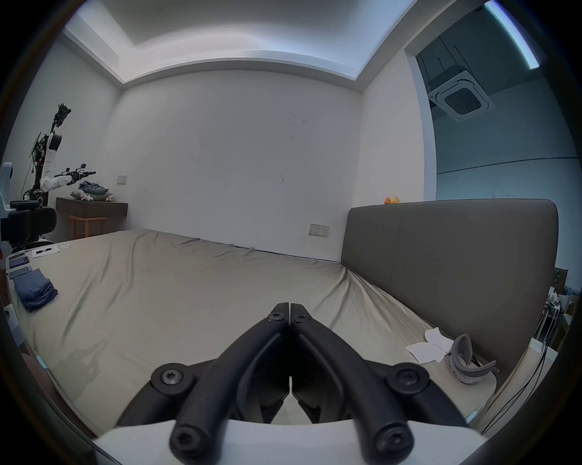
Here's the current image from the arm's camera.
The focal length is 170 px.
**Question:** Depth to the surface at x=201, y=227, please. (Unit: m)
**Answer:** The surface at x=201, y=227 sits about 1.40 metres away.

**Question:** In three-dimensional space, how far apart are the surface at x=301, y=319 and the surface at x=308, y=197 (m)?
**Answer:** 1.44 metres or so.

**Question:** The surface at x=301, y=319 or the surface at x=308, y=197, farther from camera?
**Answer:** The surface at x=308, y=197 is the more distant one.

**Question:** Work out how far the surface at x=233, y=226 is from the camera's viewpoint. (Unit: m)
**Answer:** 1.43 metres, roughly.

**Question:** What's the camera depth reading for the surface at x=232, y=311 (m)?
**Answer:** Its depth is about 0.50 metres.

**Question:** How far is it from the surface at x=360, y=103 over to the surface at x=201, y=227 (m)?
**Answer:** 2.06 metres or so.

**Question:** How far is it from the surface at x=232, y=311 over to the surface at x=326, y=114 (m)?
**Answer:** roughly 1.77 metres

